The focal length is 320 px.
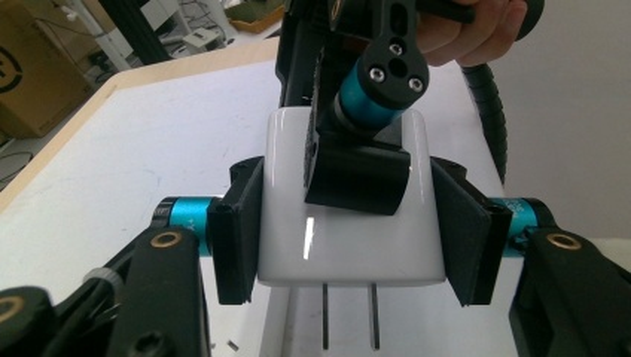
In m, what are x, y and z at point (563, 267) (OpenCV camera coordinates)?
(0.049, 0.018, 0.063)

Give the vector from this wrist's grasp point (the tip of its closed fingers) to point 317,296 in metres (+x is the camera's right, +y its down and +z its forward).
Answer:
(-0.008, 0.070, 0.093)

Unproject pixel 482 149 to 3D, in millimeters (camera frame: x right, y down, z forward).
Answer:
(132, -22, 251)

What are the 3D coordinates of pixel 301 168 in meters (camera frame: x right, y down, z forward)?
(-0.004, -0.003, 0.098)

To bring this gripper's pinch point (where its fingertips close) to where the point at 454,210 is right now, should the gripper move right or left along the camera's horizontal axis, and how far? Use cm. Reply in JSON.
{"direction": "right", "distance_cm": 2.7}

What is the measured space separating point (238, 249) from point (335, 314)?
0.14 m

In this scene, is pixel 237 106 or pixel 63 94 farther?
pixel 63 94

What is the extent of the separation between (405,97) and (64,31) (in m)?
4.03

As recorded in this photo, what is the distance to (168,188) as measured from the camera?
1.068ft

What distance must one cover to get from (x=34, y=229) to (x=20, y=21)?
10.730ft

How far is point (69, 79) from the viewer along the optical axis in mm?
2841

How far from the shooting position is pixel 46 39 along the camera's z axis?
2716 millimetres

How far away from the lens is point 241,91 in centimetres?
42.6

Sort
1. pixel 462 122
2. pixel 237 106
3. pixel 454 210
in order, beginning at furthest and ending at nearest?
pixel 237 106 > pixel 462 122 > pixel 454 210

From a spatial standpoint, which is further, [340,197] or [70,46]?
[70,46]

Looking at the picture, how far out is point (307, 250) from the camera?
8.9 cm

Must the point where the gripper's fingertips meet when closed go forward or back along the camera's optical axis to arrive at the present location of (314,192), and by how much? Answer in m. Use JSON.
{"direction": "back", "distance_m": 0.026}

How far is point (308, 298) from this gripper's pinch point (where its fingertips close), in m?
0.12

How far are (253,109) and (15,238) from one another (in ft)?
0.93

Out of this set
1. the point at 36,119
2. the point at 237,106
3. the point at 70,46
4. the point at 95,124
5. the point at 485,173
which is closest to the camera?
the point at 485,173

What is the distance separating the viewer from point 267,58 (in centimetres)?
48.3

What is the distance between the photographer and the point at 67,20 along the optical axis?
9.858 ft

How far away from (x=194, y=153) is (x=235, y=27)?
277.3 centimetres

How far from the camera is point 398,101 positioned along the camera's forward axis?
3.06 inches

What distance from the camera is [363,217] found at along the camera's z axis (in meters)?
0.09

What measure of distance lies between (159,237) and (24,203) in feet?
1.42

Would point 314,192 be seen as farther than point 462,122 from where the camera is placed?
No
